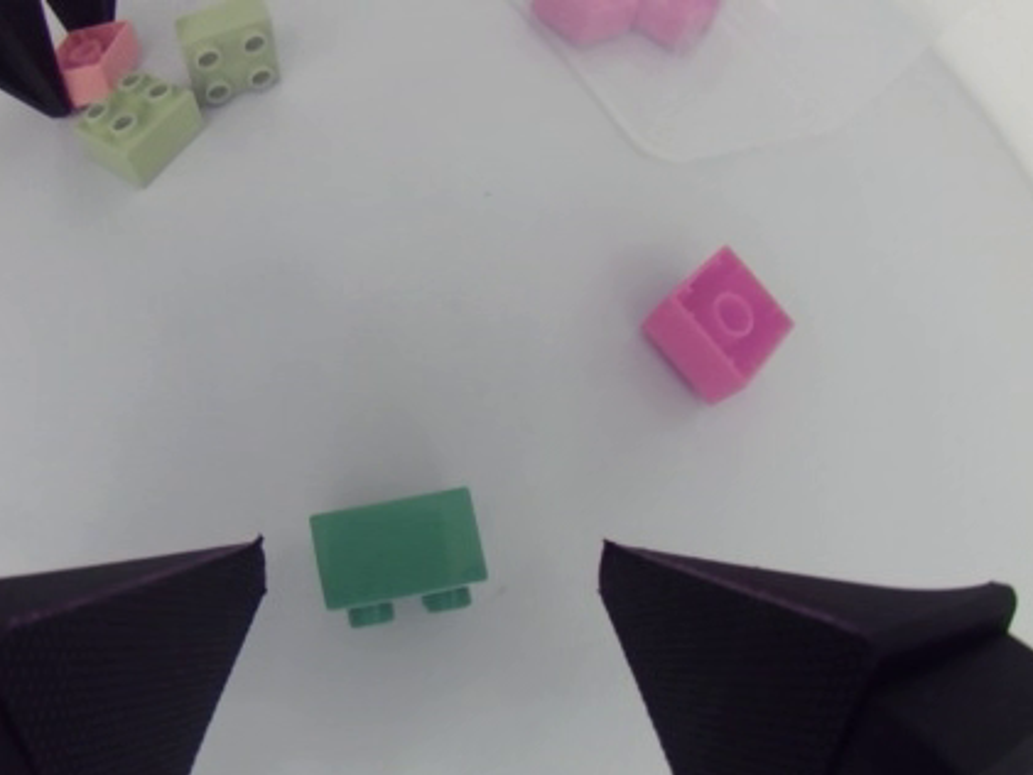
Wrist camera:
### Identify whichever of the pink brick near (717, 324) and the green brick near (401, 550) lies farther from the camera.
The pink brick is the more distant one.

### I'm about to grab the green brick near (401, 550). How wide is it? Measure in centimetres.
roughly 1.8 centimetres

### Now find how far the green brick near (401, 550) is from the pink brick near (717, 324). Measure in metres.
Straight line: 0.101 metres.

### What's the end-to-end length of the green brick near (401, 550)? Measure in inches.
Best guess, 1.2 inches.

